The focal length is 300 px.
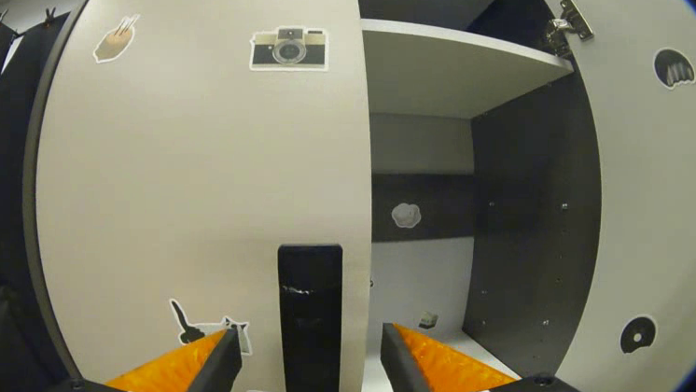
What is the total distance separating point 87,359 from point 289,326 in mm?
208

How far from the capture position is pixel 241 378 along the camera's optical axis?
0.518ft

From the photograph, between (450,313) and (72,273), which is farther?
(450,313)

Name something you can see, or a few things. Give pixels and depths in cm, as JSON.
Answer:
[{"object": "shelf", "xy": [448, 75], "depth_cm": 30.8}, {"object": "black handle", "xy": [312, 336], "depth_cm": 12.4}]

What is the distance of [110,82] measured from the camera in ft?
0.48

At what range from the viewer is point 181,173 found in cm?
15.4

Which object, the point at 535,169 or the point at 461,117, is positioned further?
the point at 461,117

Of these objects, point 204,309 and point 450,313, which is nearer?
point 204,309

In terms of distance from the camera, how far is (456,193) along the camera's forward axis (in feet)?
1.60

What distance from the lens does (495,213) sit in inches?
16.74

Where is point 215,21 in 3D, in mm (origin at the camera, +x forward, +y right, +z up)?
(157, -86, 137)

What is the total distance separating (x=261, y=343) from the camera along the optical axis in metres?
0.16

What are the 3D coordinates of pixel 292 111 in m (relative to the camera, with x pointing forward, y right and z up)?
(0.162, -0.031, 0.055)

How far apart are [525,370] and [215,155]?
17.54 inches

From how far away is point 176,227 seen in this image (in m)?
0.15

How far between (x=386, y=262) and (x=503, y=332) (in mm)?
231

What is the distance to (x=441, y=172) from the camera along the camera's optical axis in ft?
1.59

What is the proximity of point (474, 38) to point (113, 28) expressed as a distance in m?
0.32
